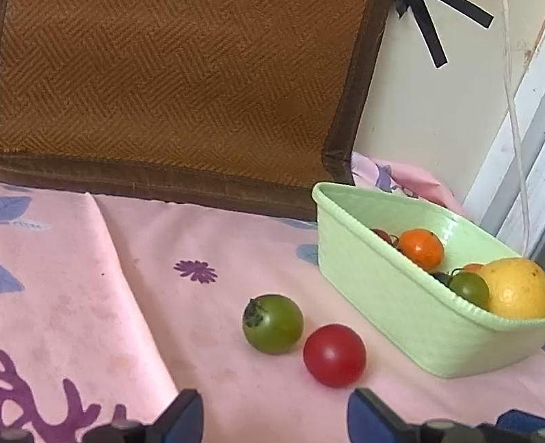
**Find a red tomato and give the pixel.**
(334, 354)

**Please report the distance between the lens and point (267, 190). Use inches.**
Point (267, 190) sits about 18.0 inches away.

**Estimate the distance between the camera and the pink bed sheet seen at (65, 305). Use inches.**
About 8.7 inches.

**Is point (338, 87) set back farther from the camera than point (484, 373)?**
Yes.

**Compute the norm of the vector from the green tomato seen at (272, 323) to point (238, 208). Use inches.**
It comes to 8.2 inches.

